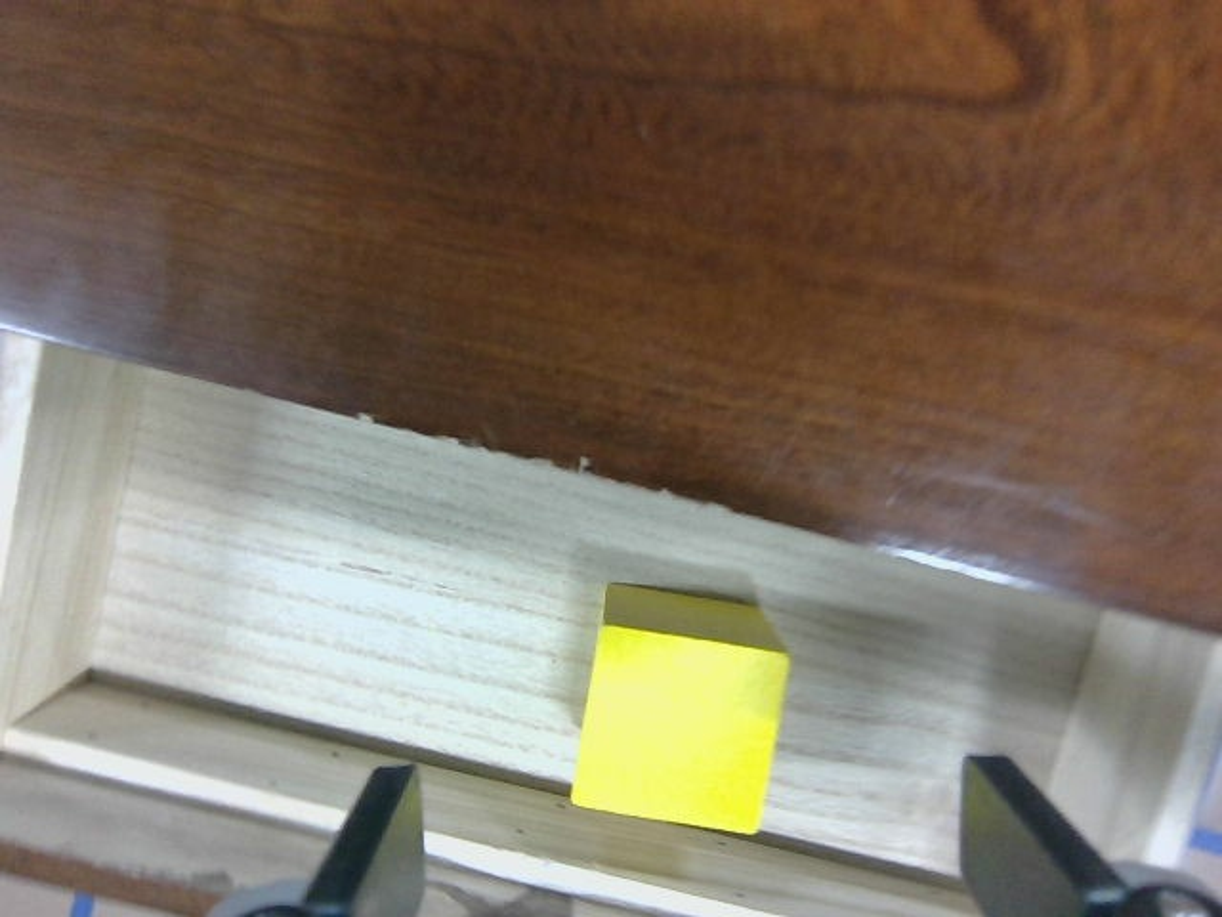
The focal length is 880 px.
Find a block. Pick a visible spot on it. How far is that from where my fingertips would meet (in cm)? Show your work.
Where the fingertips would meet: at (684, 779), depth ≈ 16.0 cm
Block: at (684, 698), depth ≈ 23.9 cm
Forward = object depth − fingertip depth = 23.9 − 16.0 = 7.9 cm
Right of the fingertips ≈ 0.6 cm
Down from the fingertips ≈ 0.7 cm
Straight-line distance = √(forward² + right² + down²) = √(7.9² + 0.6² + 0.7²) = 8.0 cm
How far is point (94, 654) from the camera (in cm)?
28.6
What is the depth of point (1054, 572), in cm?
19.8
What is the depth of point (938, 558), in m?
0.20
